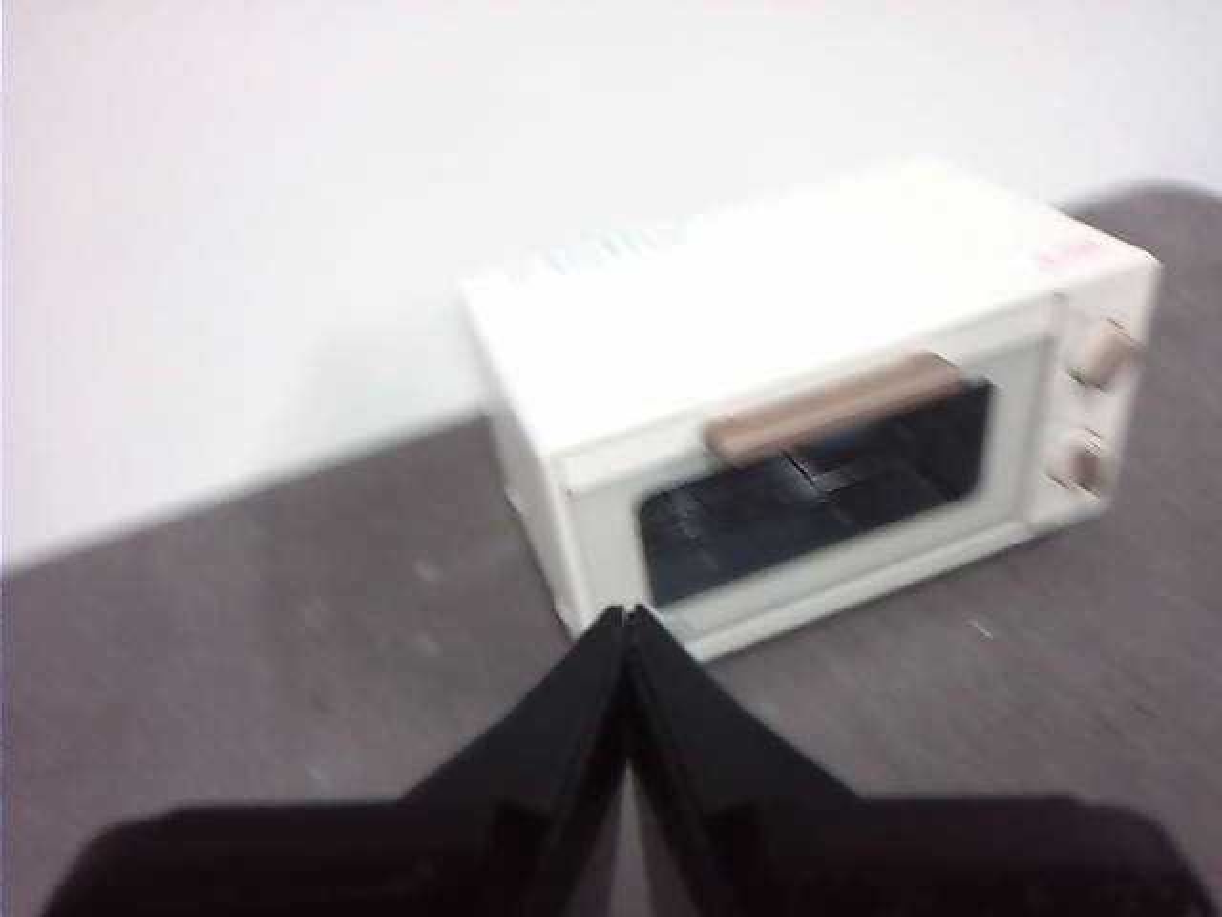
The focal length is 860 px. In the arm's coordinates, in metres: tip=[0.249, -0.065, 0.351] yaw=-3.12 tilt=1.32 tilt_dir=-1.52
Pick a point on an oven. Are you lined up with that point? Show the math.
Oven: at (820, 392)
Spot straight below the gripper: below the image
Error right in the image ≈ 0.083 m
Error up in the image ≈ 0.298 m
Image right, in the arm's axes = (cos(yaw), sin(yaw)) = (cos(-3.12), sin(-3.12)) = (-1.000, -0.022)
Image up, in the arm's axes = (-sin(yaw), cos(yaw)) = (0.022, -1.000)
Move = error right × image right + error up × image up = 0.083 × (-1.000, -0.022) + 0.298 × (0.022, -1.000) = (-0.076, -0.300) m
Target = tip + move = (0.249, -0.065) + (-0.076, -0.300) = (0.173, -0.365) m
Distance to move = √((-0.076)² + (-0.300)²) = 0.309 m
Lined up (within 0.02 m)? 0.309 ≥ 0.02, so no
